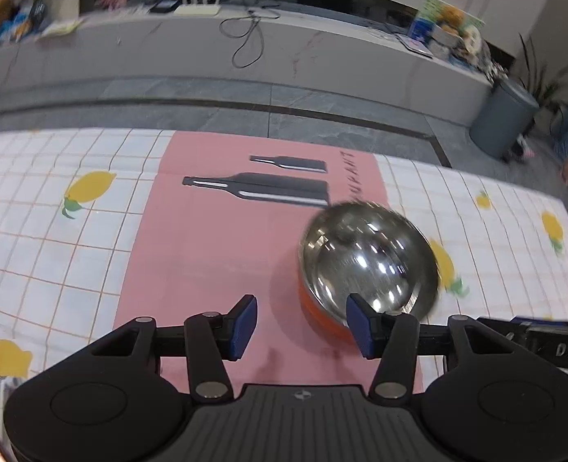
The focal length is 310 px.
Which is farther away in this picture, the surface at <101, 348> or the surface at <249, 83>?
the surface at <249, 83>
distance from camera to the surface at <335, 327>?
23.1 cm
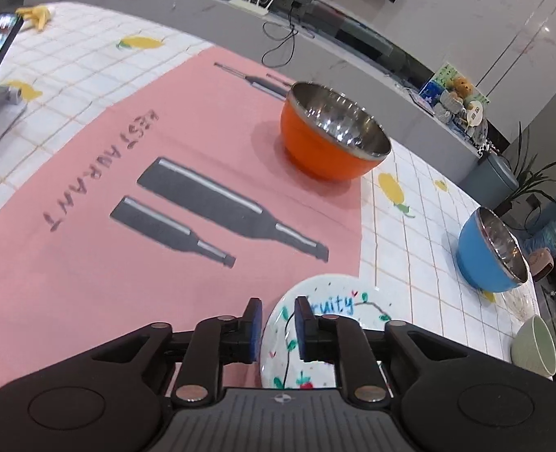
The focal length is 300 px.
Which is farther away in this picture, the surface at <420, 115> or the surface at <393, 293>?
the surface at <420, 115>
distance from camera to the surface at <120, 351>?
7.6 cm
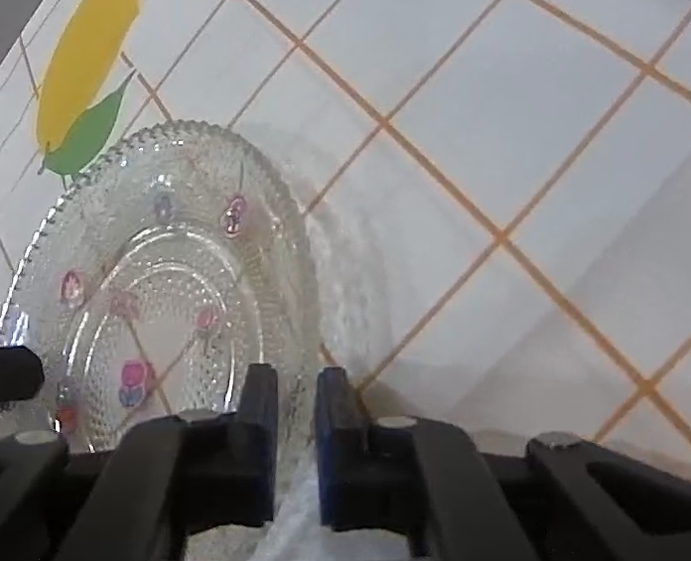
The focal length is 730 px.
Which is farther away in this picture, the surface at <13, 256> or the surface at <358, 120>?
the surface at <13, 256>
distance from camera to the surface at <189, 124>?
21.9 cm
